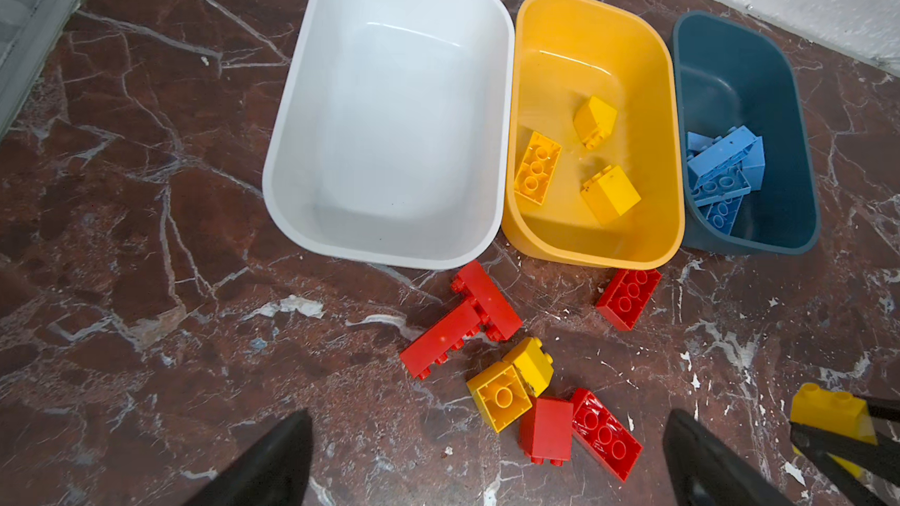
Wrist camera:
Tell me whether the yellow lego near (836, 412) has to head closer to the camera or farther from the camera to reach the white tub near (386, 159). Farther.
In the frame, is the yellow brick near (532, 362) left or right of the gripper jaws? Right.
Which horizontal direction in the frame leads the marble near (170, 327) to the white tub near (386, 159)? Right.
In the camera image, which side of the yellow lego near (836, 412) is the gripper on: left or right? Left.
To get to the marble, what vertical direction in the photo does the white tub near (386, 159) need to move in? Down.
